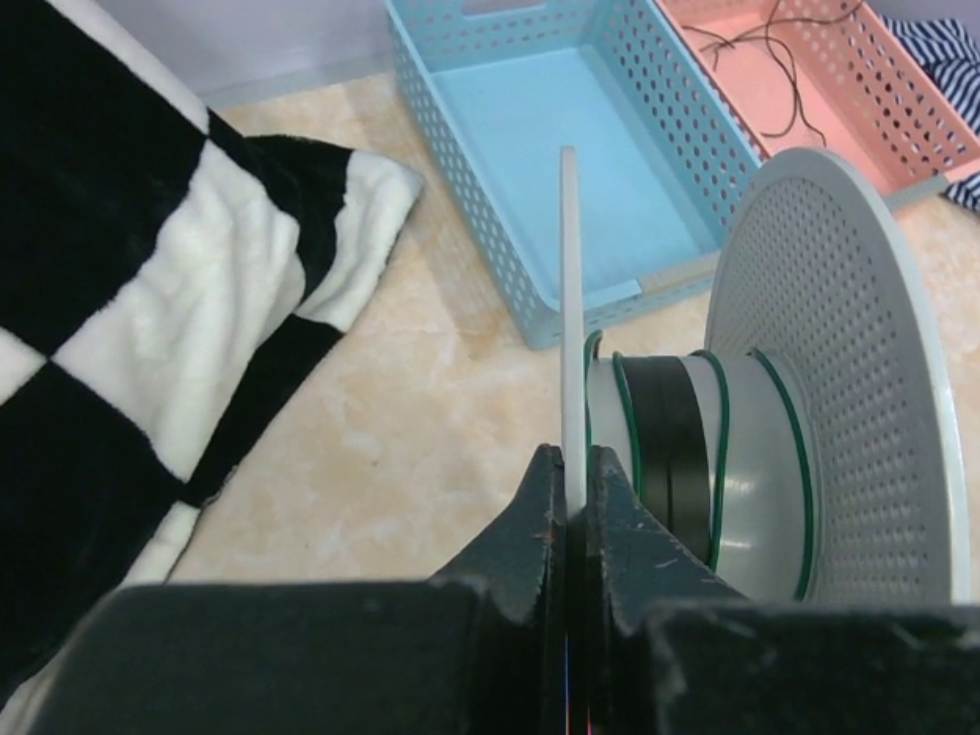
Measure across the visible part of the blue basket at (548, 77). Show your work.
True span ≈ 21.6 cm
Edges: (454, 190), (697, 69)
Span in the image = √((697 - 454)² + (190 - 69)²) = 271 px
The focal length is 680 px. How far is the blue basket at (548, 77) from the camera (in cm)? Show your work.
Depth = focal length × true span / span in the image = 680 × 21.6 / 271 = 54.2 cm
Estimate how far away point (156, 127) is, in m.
0.332
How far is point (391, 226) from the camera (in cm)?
48.5
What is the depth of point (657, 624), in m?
0.034
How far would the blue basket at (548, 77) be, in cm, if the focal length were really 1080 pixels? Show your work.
Depth = focal length × true span / span in the image = 1080 × 21.6 / 271 = 86.1 cm
